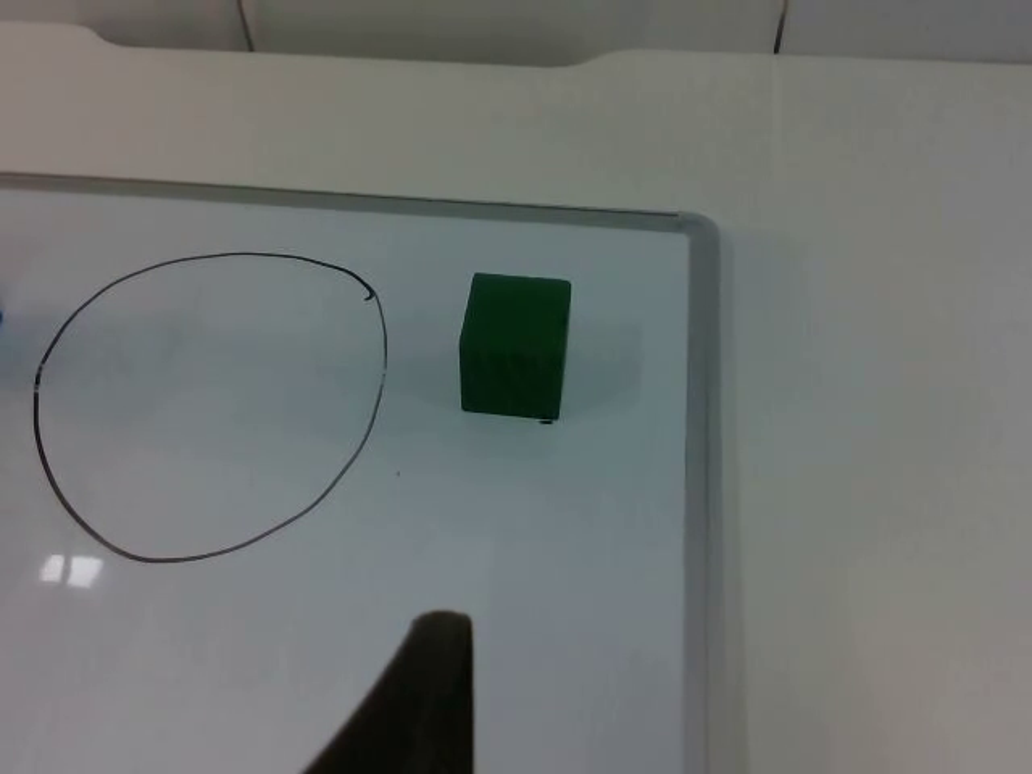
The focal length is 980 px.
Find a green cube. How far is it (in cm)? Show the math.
Position in the image: (513, 347)
Endpoints: (506, 414), (520, 276)
Apparent span = √((520 - 506)² + (414 - 276)²) = 139 px
True span ≈ 6.8 cm
Depth = focal length · true span / apparent span = 980 · 6.8 / 139 = 47.9 cm
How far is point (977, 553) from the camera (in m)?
0.437
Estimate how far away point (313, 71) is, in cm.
70.5
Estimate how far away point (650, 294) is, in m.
0.545
